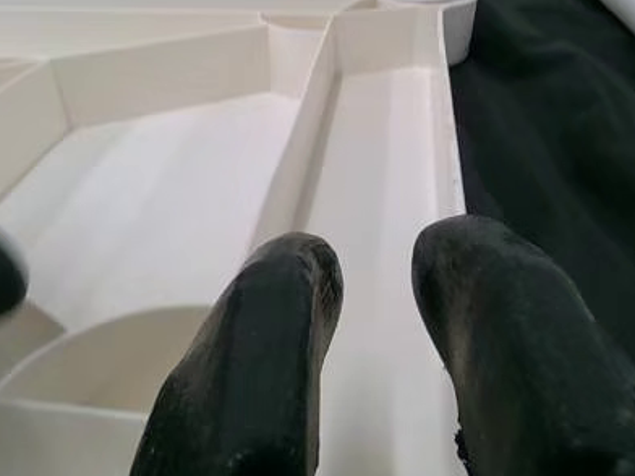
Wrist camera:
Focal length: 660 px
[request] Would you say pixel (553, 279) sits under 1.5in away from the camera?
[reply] No.
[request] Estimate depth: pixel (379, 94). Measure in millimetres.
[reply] 330mm.
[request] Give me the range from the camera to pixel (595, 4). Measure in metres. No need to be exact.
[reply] 0.46m.
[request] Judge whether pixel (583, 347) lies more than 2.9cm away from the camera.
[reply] Yes.
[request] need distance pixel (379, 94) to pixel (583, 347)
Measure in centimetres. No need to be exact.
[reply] 28cm.
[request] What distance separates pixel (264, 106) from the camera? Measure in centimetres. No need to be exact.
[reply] 33cm.
